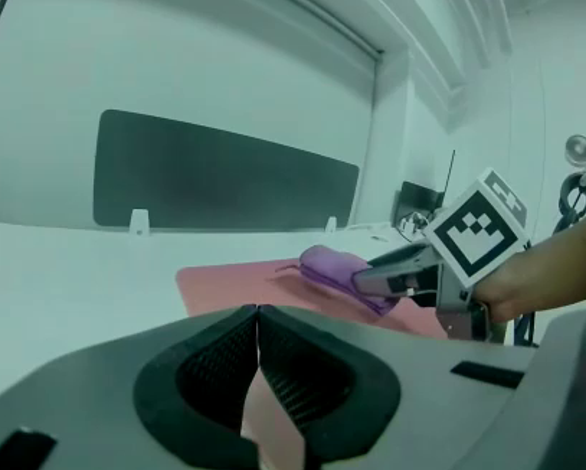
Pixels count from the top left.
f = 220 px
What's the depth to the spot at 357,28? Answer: 33.7 inches
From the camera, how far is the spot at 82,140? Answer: 16.2 inches
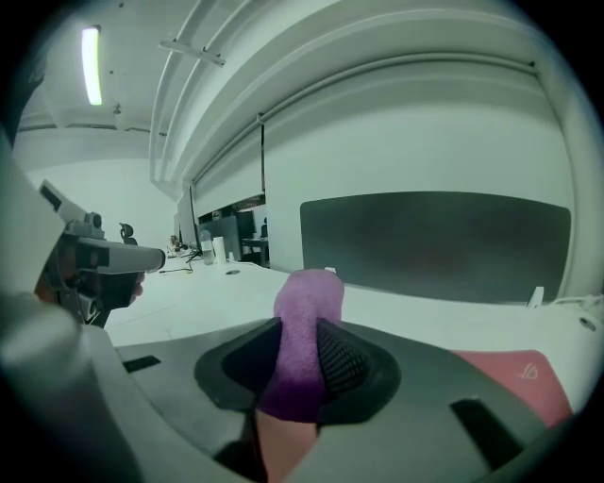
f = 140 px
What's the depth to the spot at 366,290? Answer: 14.2 inches
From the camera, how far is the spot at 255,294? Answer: 15.1 inches
